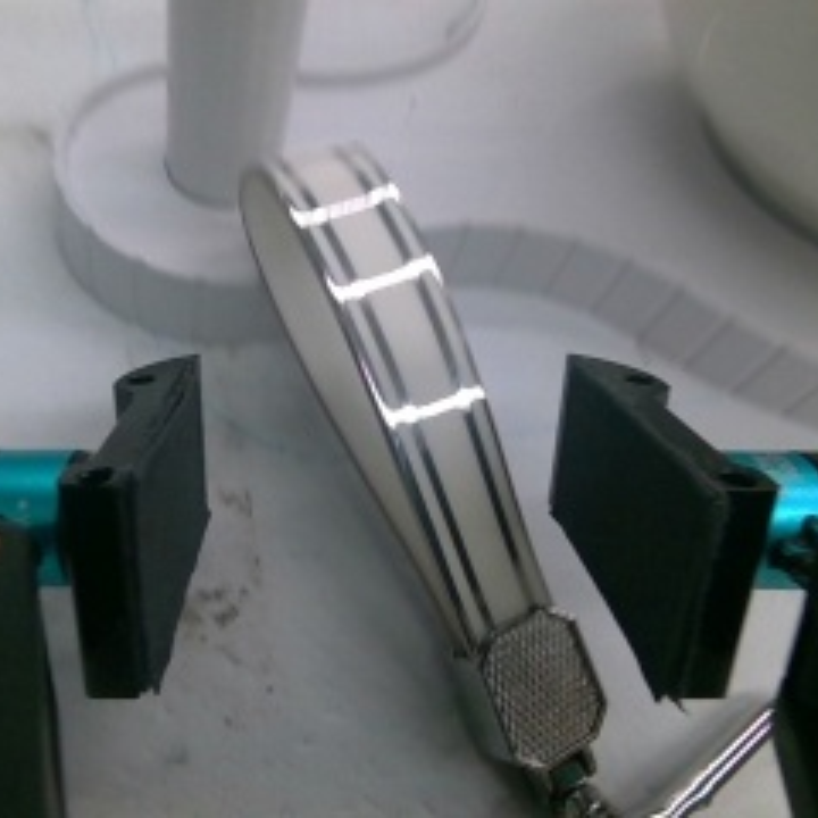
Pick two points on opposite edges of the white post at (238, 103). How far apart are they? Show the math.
Real span ≈ 1.9 cm
Opposite edges: (168, 103), (288, 103)
Span in pixels = 288 − 168 = 120 px
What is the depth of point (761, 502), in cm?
6.9
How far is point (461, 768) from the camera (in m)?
0.099
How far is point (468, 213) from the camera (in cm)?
13.6
